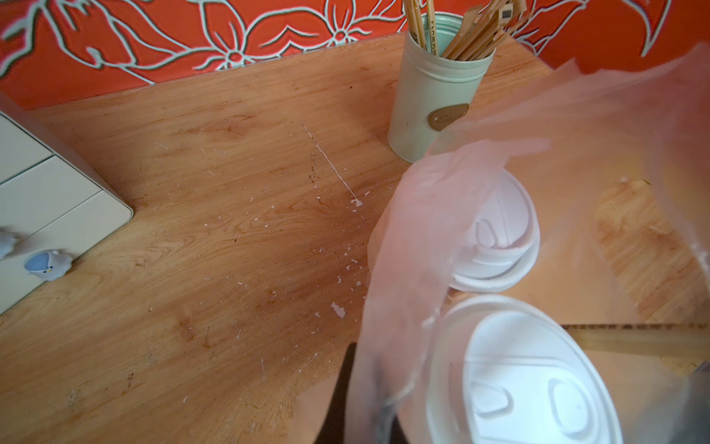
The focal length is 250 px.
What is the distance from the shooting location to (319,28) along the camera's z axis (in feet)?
1.663

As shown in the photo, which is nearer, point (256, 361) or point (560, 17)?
point (256, 361)

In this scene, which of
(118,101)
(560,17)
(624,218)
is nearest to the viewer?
(624,218)

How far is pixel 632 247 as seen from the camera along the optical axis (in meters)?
0.354

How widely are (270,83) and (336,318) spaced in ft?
1.378

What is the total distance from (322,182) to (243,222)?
0.121 metres

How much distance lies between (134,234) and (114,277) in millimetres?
52

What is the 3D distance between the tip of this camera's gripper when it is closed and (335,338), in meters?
0.198

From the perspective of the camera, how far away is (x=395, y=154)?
40.9cm

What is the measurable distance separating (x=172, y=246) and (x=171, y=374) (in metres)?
0.136

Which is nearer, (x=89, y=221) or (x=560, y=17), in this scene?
(x=89, y=221)

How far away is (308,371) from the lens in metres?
0.260

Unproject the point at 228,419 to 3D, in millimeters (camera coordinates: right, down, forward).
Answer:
(-125, 183, 237)

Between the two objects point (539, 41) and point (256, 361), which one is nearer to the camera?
point (256, 361)

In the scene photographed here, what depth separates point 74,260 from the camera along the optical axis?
0.292 meters

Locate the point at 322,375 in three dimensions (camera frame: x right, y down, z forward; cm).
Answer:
(-3.8, 15.6, 25.9)

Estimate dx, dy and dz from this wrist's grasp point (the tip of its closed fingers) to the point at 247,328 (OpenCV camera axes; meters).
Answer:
(-0.124, 0.067, 0.180)

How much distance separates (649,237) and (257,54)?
2.355ft

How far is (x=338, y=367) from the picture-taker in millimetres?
263

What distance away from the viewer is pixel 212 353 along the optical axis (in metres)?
0.262

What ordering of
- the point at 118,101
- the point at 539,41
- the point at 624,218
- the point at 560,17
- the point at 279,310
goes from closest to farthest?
1. the point at 279,310
2. the point at 624,218
3. the point at 118,101
4. the point at 560,17
5. the point at 539,41

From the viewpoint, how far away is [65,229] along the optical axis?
0.262 metres

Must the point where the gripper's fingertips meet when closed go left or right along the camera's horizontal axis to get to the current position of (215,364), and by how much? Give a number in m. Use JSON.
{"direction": "left", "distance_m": 0.149}

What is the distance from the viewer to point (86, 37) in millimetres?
373

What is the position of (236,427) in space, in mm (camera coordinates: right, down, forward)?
(-117, 188, 235)

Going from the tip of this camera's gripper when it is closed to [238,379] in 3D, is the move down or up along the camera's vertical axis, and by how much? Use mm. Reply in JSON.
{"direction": "down", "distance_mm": 106}

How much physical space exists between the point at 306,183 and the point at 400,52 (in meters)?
0.386
